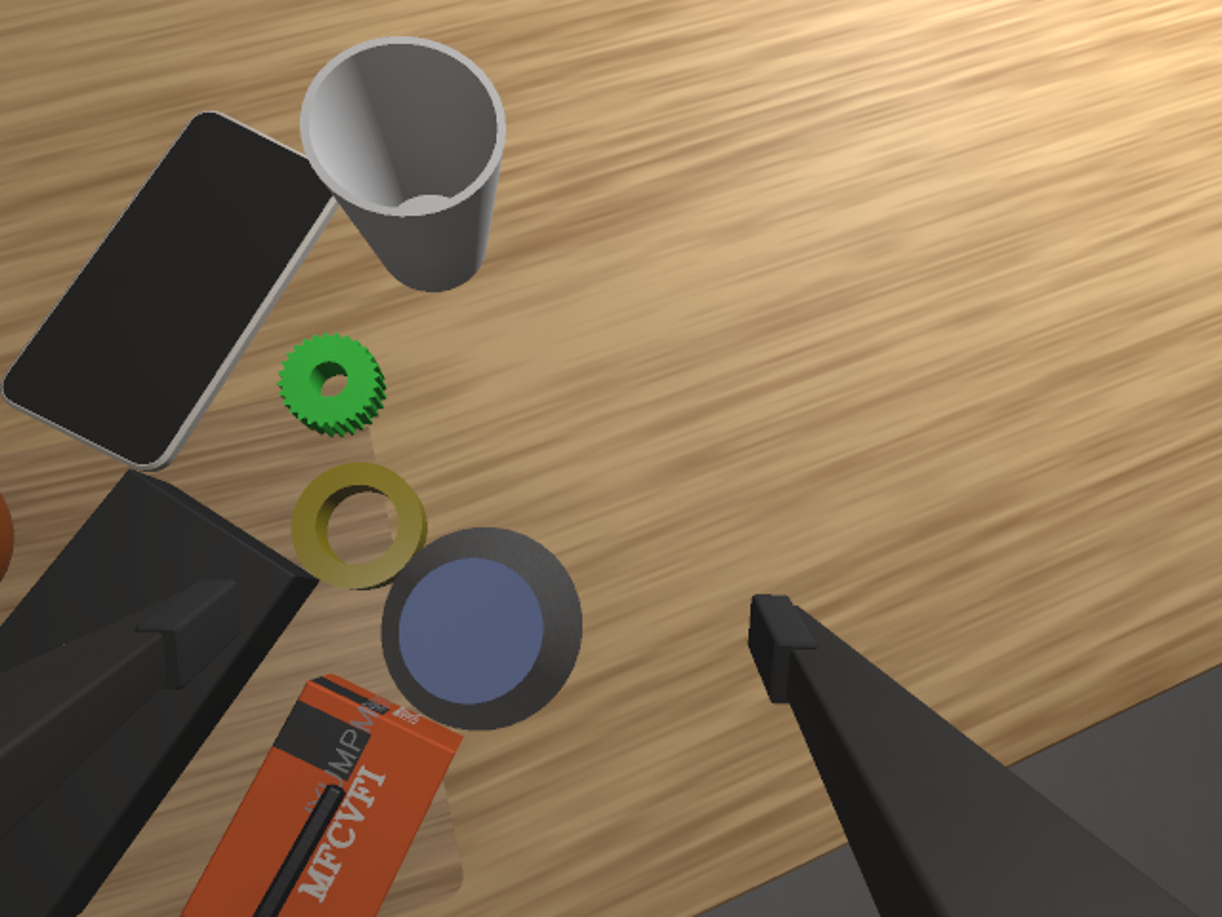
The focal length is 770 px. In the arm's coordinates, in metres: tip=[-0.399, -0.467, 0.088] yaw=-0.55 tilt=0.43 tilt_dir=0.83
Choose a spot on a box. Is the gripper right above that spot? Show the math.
Box: at (363, 828)
Going straight down, the gripper lands at: (500, 614)
Offset right in the image ~ -0.046 m
Offset up in the image ~ -0.074 m
Image right, in the arm's axes = (cos(yaw), sin(yaw)) = (cos(-0.55), sin(-0.55)) = (0.853, -0.523)
Image up, in the arm's axes = (-sin(yaw), cos(yaw)) = (0.523, 0.853)
Move = offset right * image right + offset up * image up = -0.046 * (0.853, -0.523) + (-0.074) * (0.523, 0.853) = (-0.078, -0.039) m
Goal = tip + move = (-0.399, -0.467) + (-0.078, -0.039) = (-0.477, -0.506) m
Distance to move = sqrt((-0.078)**2 + (-0.039)**2) = 0.087 m
Lined up (within 0.02 m)? 0.087 >= 0.02, so no
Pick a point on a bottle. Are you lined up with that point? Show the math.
Bottle: at (482, 629)
Going straight down, the gripper lands at: (500, 614)
Offset right in the image ~ -0.004 m
Offset up in the image ~ -0.003 m
Image right, in the arm's axes = (cos(yaw), sin(yaw)) = (cos(-0.55), sin(-0.55)) = (0.853, -0.523)
Image up, in the arm's axes = (-sin(yaw), cos(yaw)) = (0.523, 0.853)
Move = offset right * image right + offset up * image up = -0.004 * (0.853, -0.523) + (-0.003) * (0.523, 0.853) = (-0.005, 0.000) m
Goal = tip + move = (-0.399, -0.467) + (-0.005, 0.000) = (-0.404, -0.467) m
Distance to move = sqrt((-0.005)**2 + 0.000**2) = 0.005 m
Lined up (within 0.02 m)? 0.005 < 0.02, so yes
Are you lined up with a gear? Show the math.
Gear: at (323, 367)
Going straight down, the gripper lands at: (500, 614)
Offset right in the image ~ -0.082 m
Offset up in the image ~ 0.100 m
Image right, in the arm's axes = (cos(yaw), sin(yaw)) = (cos(-0.55), sin(-0.55)) = (0.853, -0.523)
Image up, in the arm's axes = (-sin(yaw), cos(yaw)) = (0.523, 0.853)
Move = offset right * image right + offset up * image up = -0.082 * (0.853, -0.523) + 0.100 * (0.523, 0.853) = (-0.018, 0.128) m
Goal = tip + move = (-0.399, -0.467) + (-0.018, 0.128) = (-0.417, -0.339) m
Distance to move = sqrt((-0.018)**2 + 0.128**2) = 0.129 m
Lined up (within 0.02 m)? 0.129 >= 0.02, so no
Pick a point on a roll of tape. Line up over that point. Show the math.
Roll of tape: at (321, 511)
Going straight down, the gripper lands at: (500, 614)
Offset right in the image ~ -0.077 m
Offset up in the image ~ 0.040 m
Image right, in the arm's axes = (cos(yaw), sin(yaw)) = (cos(-0.55), sin(-0.55)) = (0.853, -0.523)
Image up, in the arm's axes = (-sin(yaw), cos(yaw)) = (0.523, 0.853)
Move = offset right * image right + offset up * image up = -0.077 * (0.853, -0.523) + 0.040 * (0.523, 0.853) = (-0.045, 0.074) m
Goal = tip + move = (-0.399, -0.467) + (-0.045, 0.074) = (-0.444, -0.393) m
Distance to move = sqrt((-0.045)**2 + 0.074**2) = 0.087 m
Lined up to begin with (within 0.02 m)? 0.087 >= 0.02, so no
